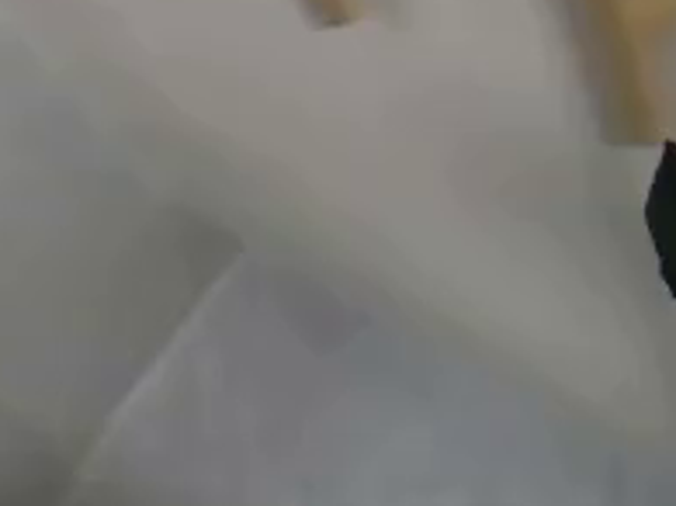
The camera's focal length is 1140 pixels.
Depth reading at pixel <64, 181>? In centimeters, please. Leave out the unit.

78.8

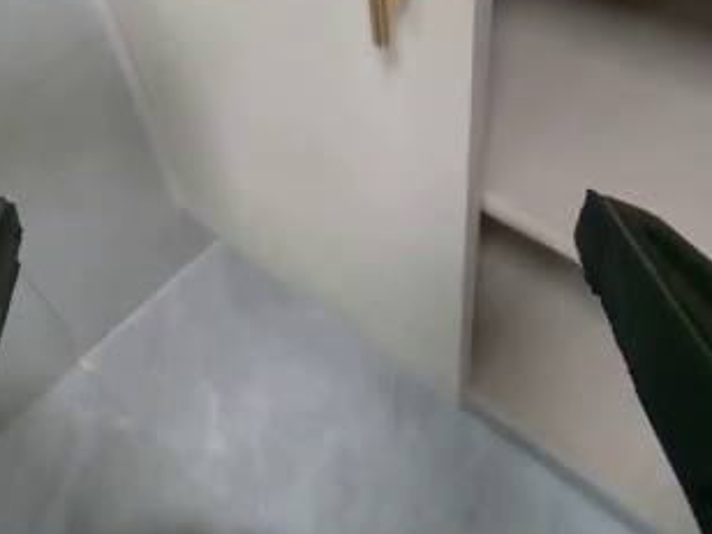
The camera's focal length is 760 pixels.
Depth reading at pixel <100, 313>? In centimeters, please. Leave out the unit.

97.3

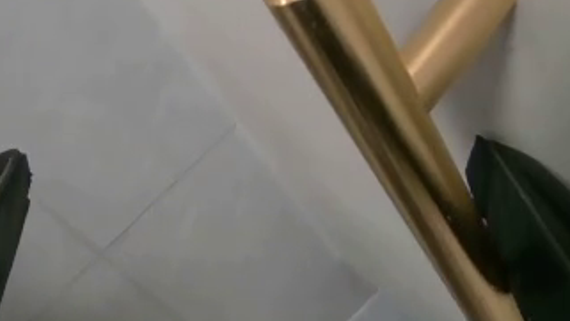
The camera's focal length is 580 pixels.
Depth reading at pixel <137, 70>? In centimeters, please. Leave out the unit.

56.4

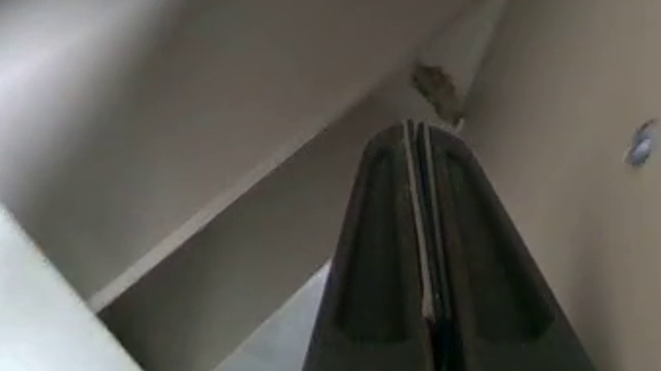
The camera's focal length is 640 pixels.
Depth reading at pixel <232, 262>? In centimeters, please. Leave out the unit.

68.3

